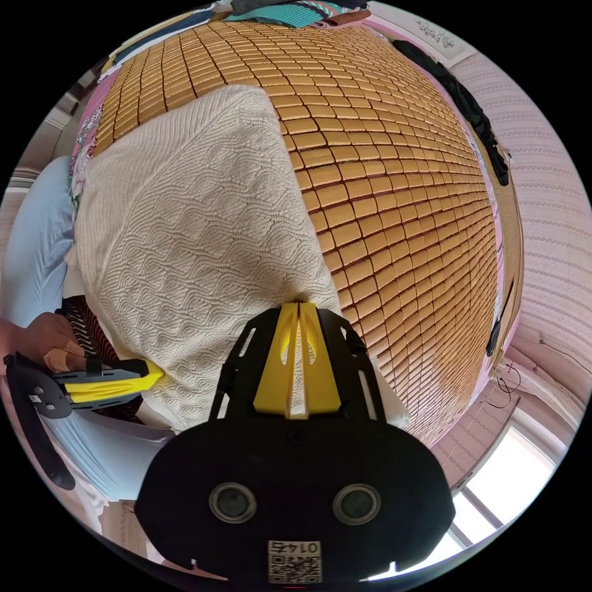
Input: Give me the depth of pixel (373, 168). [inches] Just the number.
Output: 6.6
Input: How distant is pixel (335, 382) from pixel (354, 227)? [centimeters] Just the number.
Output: 17.3
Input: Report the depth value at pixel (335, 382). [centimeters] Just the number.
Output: 6.7
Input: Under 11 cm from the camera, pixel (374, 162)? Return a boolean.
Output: false
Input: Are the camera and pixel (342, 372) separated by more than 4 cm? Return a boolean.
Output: true
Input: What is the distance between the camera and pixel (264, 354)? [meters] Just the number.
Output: 0.079
